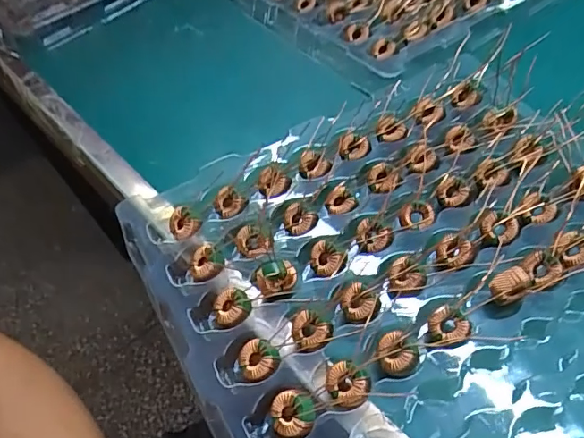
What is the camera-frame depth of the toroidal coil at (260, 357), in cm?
26.2
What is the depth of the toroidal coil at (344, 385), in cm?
25.1
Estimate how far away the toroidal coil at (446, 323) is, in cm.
26.5
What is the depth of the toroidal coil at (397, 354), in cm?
26.0
